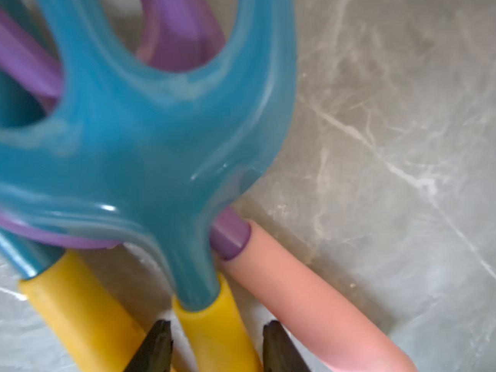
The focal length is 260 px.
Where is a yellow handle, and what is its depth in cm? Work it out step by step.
Pixel: (226, 356)
Edges: (197, 363), (250, 342)
Size in pixels = √((250 - 197)² + (363 - 342)²) = 57 px
Real size ≈ 1.8 cm
Distance from the camera = focal length · real size / size in pixels = 260 · 1.8 / 57 = 8.2 cm
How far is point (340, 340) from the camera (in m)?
0.09
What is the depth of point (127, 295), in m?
0.10
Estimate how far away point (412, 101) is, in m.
0.09
